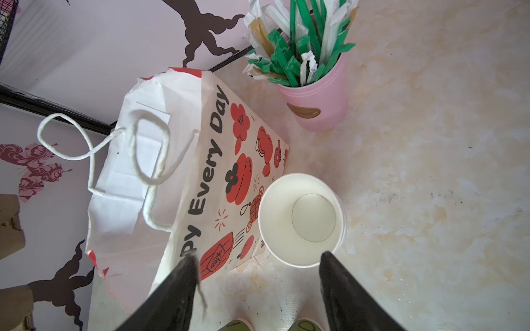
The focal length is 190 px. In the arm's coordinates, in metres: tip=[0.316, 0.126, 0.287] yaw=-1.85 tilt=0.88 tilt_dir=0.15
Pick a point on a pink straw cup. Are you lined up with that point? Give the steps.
Pink straw cup: pixel (317, 101)
Where the gripper would land if lowered straight down: (318, 235)
Error right in the picture ≈ 0.023 m
Error up in the picture ≈ 0.174 m
Picture right, in the arm's axes = (cos(yaw), sin(yaw)) = (cos(-1.85), sin(-1.85)) = (-0.276, -0.961)
Picture up, in the arm's axes = (-sin(yaw), cos(yaw)) = (0.961, -0.276)
Move = error right × picture right + error up × picture up = 0.023 × (-0.276, -0.961) + 0.174 × (0.961, -0.276) = (0.161, -0.070) m
Goal = tip + move = (0.316, 0.126) + (0.161, -0.070) = (0.477, 0.056) m
Distance to move = √(0.161² + (-0.070)²) = 0.176 m
Lined up (within 0.02 m)? 0.176 ≥ 0.02, so no
